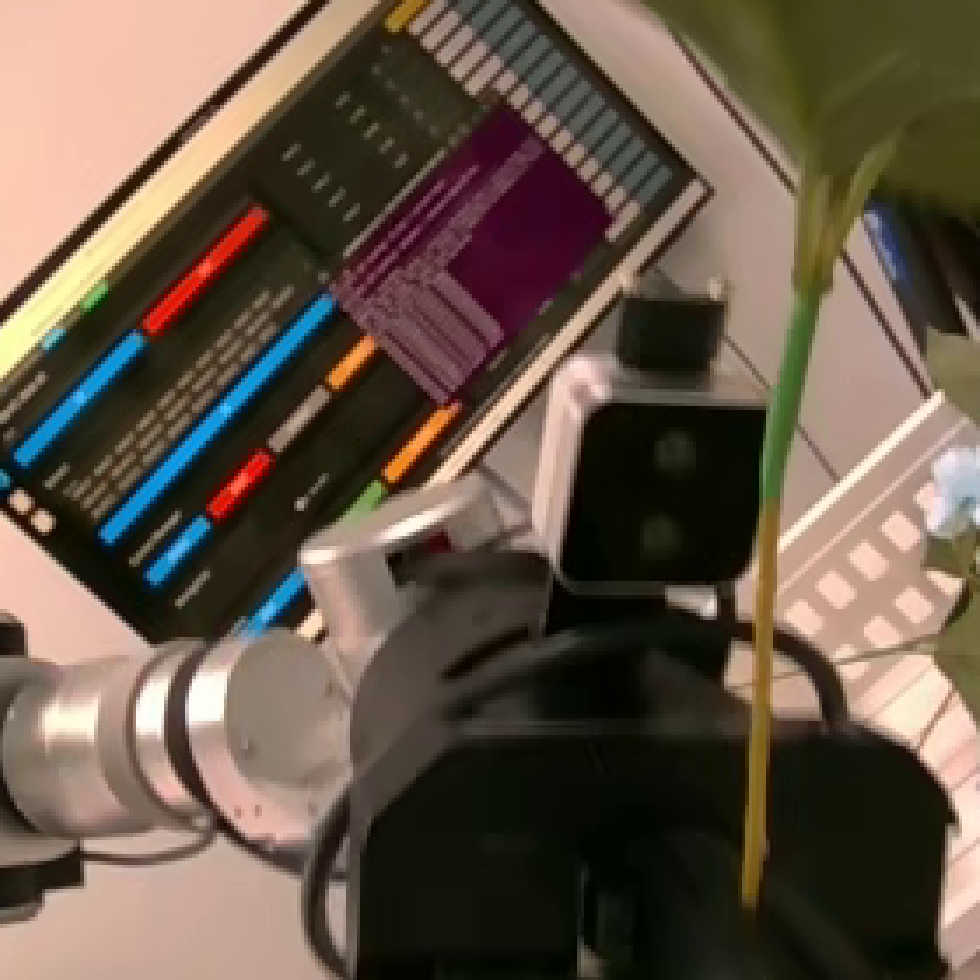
the monitor - width: 0.60 m
the monitor camera distance: 1.97 m
longest extent of the monitor: 1.10 m
